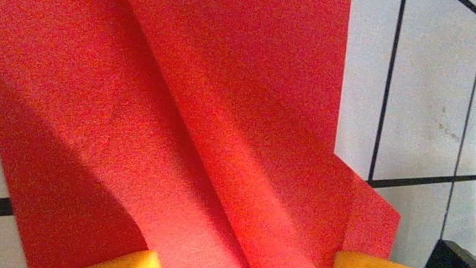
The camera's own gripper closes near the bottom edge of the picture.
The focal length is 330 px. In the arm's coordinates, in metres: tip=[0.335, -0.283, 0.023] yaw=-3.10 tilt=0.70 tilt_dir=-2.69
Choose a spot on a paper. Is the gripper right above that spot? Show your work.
Paper: pixel (224, 151)
Spot straight below the gripper: (217, 246)
Error right in the picture ≈ -0.002 m
Error up in the picture ≈ 0.032 m
Picture right, in the arm's axes = (cos(yaw), sin(yaw)) = (cos(-3.10), sin(-3.10)) = (-0.999, -0.042)
Picture up, in the arm's axes = (-sin(yaw), cos(yaw)) = (0.042, -0.999)
Move = error right * picture right + error up * picture up = -0.002 * (-0.999, -0.042) + 0.032 * (0.042, -0.999) = (0.003, -0.032) m
Target = tip + move = (0.335, -0.283) + (0.003, -0.032) = (0.338, -0.315) m
Distance to move = sqrt(0.003^2 + (-0.032)^2) = 0.032 m
Lined up (within 0.02 m)? 0.032 >= 0.02, so no
